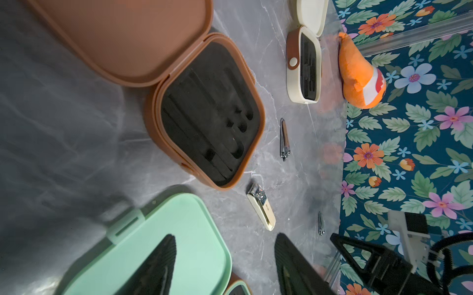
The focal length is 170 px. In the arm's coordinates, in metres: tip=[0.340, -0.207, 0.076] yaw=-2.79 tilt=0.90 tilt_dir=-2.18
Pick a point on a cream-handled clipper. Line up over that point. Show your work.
Cream-handled clipper: pixel (257, 195)
Spot straight below the gripper: (177, 214)
Offset right in the picture ≈ 0.101 m
Offset up in the picture ≈ -0.003 m
Picture right, in the arm's axes = (cos(yaw), sin(yaw)) = (cos(-2.79), sin(-2.79)) = (-0.939, -0.344)
Picture up, in the arm's axes = (-sin(yaw), cos(yaw)) = (0.344, -0.939)
Move = offset right * picture right + offset up * picture up = 0.101 * (-0.939, -0.344) + (-0.003) * (0.344, -0.939) = (-0.096, -0.032) m
Goal = tip + move = (0.340, -0.207) + (-0.096, -0.032) = (0.244, -0.239) m
Length of the move = sqrt((-0.096)^2 + (-0.032)^2) = 0.101 m
Lined up already (within 0.02 m)? 0.101 >= 0.02, so no
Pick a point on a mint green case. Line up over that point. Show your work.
Mint green case: pixel (181, 217)
Spot straight below the gripper: (177, 214)
Offset right in the picture ≈ 0.004 m
Offset up in the picture ≈ -0.004 m
Picture right, in the arm's axes = (cos(yaw), sin(yaw)) = (cos(-2.79), sin(-2.79)) = (-0.939, -0.344)
Picture up, in the arm's axes = (-sin(yaw), cos(yaw)) = (0.344, -0.939)
Move = offset right * picture right + offset up * picture up = 0.004 * (-0.939, -0.344) + (-0.004) * (0.344, -0.939) = (-0.005, 0.002) m
Goal = tip + move = (0.340, -0.207) + (-0.005, 0.002) = (0.335, -0.205) m
Length of the move = sqrt((-0.005)^2 + 0.002^2) = 0.005 m
Lined up already (within 0.02 m)? 0.005 < 0.02, so yes
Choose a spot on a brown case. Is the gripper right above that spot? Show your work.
Brown case: pixel (145, 42)
Spot straight below the gripper: (177, 214)
Offset right in the picture ≈ -0.031 m
Offset up in the picture ≈ 0.112 m
Picture right, in the arm's axes = (cos(yaw), sin(yaw)) = (cos(-2.79), sin(-2.79)) = (-0.939, -0.344)
Picture up, in the arm's axes = (-sin(yaw), cos(yaw)) = (0.344, -0.939)
Move = offset right * picture right + offset up * picture up = -0.031 * (-0.939, -0.344) + 0.112 * (0.344, -0.939) = (0.068, -0.095) m
Goal = tip + move = (0.340, -0.207) + (0.068, -0.095) = (0.408, -0.302) m
Length of the move = sqrt(0.068^2 + (-0.095)^2) = 0.117 m
Lined up (within 0.02 m)? 0.117 >= 0.02, so no
